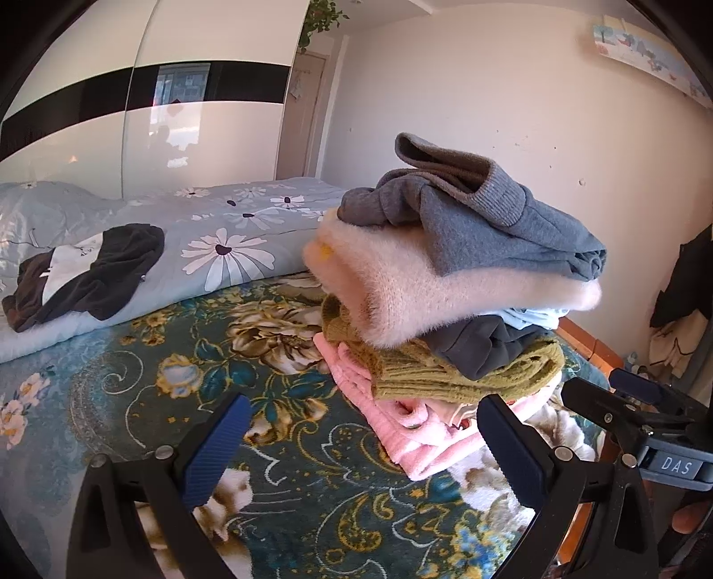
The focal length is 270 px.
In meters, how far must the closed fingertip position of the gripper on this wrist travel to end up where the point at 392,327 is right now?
0.043

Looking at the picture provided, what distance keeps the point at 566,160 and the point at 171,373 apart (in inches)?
75.74

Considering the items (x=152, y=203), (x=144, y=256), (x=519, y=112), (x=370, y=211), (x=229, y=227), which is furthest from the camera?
(x=519, y=112)

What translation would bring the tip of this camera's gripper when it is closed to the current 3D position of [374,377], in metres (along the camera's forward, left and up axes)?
(0.096, -0.012, -0.020)

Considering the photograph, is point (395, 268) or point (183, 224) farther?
point (183, 224)

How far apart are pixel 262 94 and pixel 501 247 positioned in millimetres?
1808

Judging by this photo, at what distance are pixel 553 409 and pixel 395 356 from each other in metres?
0.321

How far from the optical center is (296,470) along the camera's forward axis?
0.763ft

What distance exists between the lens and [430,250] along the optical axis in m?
0.159

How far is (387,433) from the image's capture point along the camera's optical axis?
265 millimetres

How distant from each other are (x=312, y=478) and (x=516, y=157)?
1897 mm

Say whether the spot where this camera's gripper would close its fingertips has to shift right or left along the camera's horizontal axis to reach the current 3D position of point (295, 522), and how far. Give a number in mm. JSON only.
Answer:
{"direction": "left", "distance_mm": 59}

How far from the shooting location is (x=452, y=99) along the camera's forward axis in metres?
1.494

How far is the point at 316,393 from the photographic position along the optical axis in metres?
0.321

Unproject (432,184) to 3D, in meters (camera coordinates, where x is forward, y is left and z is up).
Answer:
(0.159, -0.046, 0.083)

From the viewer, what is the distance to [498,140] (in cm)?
137.9

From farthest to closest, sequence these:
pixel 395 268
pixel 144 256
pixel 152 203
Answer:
pixel 152 203 → pixel 144 256 → pixel 395 268

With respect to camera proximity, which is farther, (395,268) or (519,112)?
(519,112)

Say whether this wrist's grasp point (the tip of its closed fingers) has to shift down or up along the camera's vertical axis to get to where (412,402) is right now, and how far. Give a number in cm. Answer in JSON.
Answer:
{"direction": "down", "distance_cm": 5.0}

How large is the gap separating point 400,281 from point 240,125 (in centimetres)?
173.2

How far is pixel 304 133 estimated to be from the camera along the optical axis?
276.8cm

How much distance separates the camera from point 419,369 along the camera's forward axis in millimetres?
218

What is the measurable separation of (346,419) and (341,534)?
13.4 centimetres

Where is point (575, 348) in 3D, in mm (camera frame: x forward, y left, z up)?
(506, -513, -85)

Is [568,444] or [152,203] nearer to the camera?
[568,444]

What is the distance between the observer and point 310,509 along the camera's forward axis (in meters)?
0.201

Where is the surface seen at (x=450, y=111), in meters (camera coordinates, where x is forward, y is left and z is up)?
(1.551, -0.658, 1.489)
